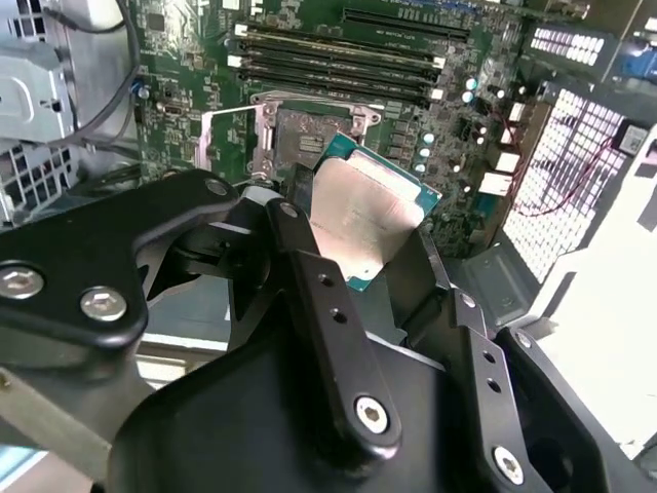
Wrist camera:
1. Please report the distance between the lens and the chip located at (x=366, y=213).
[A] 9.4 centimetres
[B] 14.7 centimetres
B
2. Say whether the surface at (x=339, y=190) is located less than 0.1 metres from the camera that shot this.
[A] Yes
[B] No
B
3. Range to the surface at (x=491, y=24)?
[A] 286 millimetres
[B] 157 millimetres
A
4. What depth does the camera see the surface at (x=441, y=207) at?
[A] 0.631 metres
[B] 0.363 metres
B
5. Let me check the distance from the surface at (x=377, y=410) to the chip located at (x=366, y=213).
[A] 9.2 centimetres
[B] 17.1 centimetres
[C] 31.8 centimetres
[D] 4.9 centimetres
A
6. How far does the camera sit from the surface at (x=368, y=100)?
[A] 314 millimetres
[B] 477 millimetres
A
